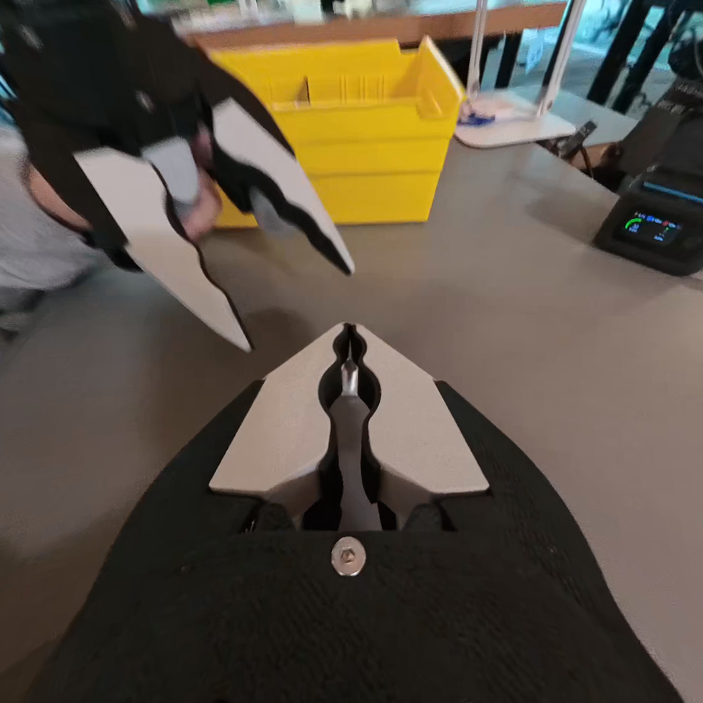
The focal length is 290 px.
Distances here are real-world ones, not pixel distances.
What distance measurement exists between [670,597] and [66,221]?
0.373 meters

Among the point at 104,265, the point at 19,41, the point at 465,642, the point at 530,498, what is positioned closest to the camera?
the point at 465,642

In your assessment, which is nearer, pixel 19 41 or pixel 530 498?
pixel 530 498

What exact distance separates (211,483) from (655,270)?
0.350m

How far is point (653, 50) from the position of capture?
4.848 feet

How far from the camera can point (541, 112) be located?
1.436 feet

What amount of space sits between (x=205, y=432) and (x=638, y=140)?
591 millimetres

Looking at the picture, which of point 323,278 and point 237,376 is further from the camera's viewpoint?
point 323,278

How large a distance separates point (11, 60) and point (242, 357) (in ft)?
0.534

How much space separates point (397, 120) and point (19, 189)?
0.252 metres

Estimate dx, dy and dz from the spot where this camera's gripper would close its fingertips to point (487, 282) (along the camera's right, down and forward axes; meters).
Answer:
(0.114, -0.045, 0.094)

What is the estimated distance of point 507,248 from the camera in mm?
272

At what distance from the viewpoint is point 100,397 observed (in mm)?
199

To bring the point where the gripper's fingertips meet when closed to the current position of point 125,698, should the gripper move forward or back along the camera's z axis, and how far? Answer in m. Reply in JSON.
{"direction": "back", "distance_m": 0.116}

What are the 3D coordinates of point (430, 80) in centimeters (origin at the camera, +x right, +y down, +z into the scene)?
(8.2, -28.0, 30.4)

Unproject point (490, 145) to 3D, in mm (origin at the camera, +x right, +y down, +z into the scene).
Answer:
(189, -280, 401)

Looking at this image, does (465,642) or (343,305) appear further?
(343,305)

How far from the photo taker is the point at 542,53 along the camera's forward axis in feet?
10.260

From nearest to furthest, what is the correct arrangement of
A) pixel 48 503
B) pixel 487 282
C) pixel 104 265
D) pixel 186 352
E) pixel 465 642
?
pixel 465 642 → pixel 48 503 → pixel 186 352 → pixel 487 282 → pixel 104 265

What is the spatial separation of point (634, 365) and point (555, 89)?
454 mm

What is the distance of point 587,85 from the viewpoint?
2.581 metres

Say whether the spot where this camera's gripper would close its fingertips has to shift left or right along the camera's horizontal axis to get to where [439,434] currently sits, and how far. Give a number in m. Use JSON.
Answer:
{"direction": "right", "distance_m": 0.023}

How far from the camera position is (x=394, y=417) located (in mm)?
83

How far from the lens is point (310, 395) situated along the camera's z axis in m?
0.091

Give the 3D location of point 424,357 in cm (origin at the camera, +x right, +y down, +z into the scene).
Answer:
(5.1, 0.4, 20.6)

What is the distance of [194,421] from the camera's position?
18.6 centimetres

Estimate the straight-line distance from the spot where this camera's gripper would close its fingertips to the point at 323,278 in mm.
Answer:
122
